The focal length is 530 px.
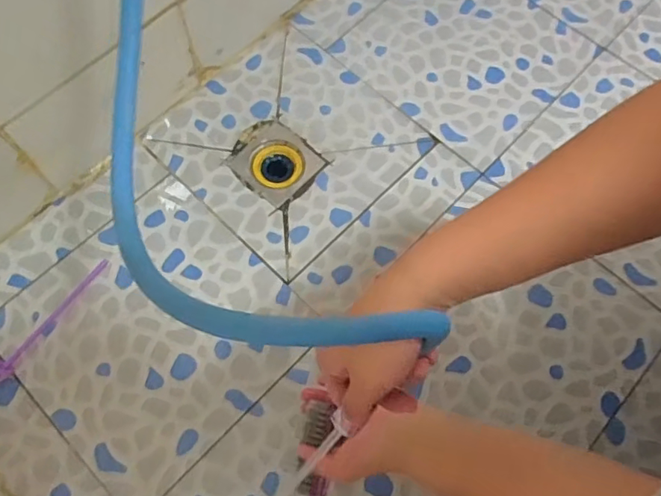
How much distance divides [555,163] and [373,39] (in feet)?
1.880

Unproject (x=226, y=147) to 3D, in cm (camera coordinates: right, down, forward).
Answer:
(-14.4, -13.9, 73.5)

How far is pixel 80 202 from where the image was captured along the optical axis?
68.5 cm

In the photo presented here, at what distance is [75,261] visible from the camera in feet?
2.146

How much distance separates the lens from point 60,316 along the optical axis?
630 millimetres

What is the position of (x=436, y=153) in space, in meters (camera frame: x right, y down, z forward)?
(0.146, -0.131, 0.744)

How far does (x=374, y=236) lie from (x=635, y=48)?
50.3cm

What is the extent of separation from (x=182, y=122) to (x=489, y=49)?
18.43 inches

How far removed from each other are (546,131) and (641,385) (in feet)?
1.153

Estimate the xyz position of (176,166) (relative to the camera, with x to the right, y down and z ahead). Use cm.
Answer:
(-20.9, -11.1, 71.8)

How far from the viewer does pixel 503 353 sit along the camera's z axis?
0.638 metres

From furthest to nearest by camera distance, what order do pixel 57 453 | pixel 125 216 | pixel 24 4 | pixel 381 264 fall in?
pixel 381 264
pixel 57 453
pixel 24 4
pixel 125 216

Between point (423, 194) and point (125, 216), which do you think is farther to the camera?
point (423, 194)

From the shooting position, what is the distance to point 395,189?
72.1cm

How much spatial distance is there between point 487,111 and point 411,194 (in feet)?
0.576

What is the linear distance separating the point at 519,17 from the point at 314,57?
32.7 centimetres

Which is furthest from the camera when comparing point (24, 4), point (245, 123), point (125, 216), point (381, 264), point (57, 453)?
point (245, 123)

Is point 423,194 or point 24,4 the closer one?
point 24,4

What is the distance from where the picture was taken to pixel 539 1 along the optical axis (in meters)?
0.849

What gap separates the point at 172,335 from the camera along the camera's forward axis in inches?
24.57

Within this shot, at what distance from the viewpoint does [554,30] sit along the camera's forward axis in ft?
2.721

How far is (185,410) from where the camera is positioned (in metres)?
0.594

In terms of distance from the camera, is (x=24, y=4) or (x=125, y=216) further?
(x=24, y=4)
